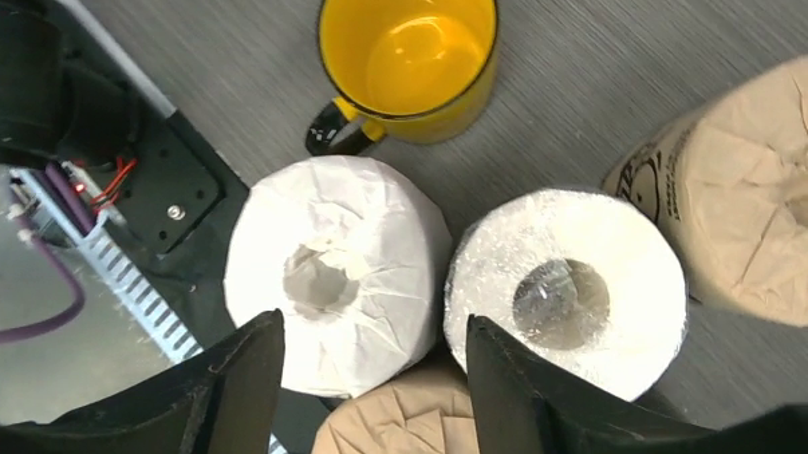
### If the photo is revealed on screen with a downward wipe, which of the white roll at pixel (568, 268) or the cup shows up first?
The cup.

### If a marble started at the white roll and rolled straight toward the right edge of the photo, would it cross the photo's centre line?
No.

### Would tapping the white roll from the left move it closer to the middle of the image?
No.

